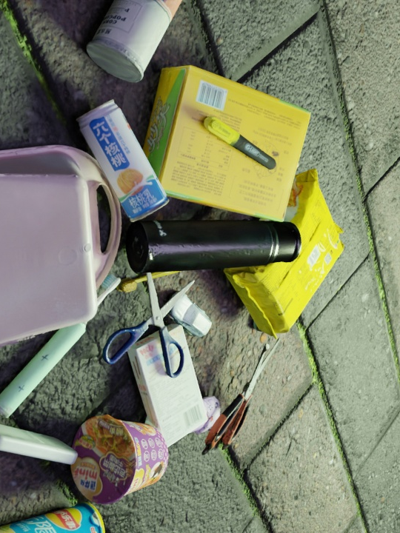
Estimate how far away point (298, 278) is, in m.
1.040
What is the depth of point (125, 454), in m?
0.866
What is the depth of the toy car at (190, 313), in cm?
98.7
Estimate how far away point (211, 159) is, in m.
0.858
